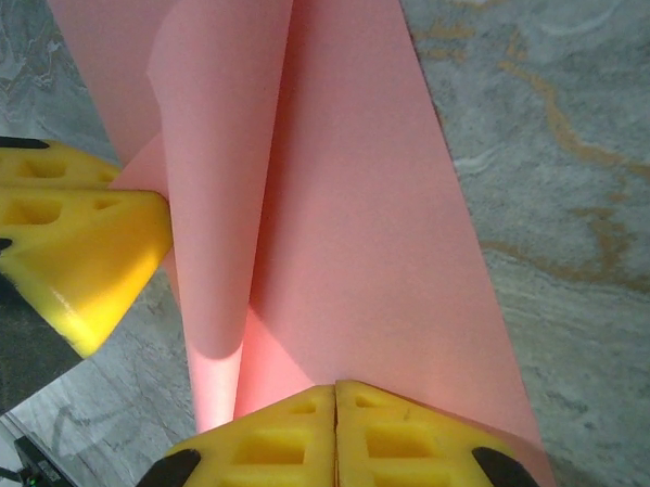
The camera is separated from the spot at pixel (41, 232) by 8.8 centimetres.
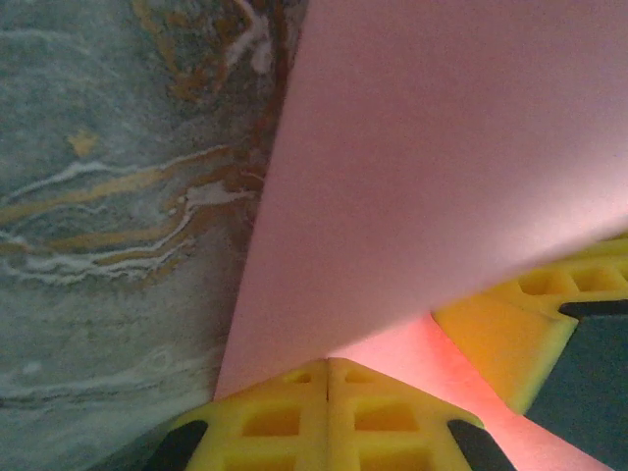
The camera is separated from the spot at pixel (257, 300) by 7.0 centimetres.
